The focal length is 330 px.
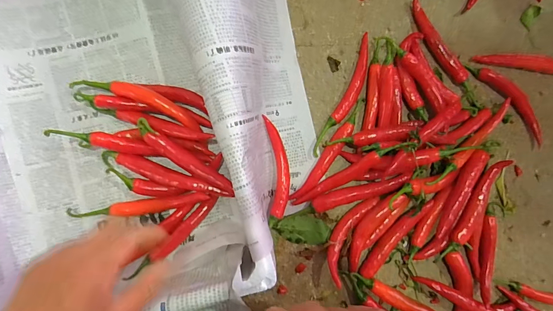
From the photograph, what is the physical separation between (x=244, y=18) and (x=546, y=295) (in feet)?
1.804

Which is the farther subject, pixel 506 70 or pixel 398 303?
pixel 506 70

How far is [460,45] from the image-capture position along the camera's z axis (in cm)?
47.1

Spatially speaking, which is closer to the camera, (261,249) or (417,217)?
(261,249)

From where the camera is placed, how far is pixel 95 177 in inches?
17.20

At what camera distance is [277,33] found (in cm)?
46.6

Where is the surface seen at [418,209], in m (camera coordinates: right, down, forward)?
(0.198, 0.076, 0.438)

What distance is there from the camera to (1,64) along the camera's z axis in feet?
1.405

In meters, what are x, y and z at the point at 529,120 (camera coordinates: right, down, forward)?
(0.373, -0.051, 0.455)

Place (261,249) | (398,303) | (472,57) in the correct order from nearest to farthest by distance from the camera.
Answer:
(261,249) < (398,303) < (472,57)

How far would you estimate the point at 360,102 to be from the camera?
0.467 metres

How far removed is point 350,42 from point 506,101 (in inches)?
9.27

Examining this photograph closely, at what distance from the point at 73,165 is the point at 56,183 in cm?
3.0

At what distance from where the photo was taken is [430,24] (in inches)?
18.21

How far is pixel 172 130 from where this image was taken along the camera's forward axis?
16.06 inches

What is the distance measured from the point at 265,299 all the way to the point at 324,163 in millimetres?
205

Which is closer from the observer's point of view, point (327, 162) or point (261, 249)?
point (261, 249)

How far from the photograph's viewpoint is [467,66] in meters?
0.471

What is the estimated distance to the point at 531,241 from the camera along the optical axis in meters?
0.456

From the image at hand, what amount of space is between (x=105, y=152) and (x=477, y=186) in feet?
1.620

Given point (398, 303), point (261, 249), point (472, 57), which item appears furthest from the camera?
point (472, 57)

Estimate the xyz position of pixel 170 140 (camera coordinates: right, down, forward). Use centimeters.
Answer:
(-12.6, -1.8, 40.7)

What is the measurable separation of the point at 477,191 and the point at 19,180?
0.591m
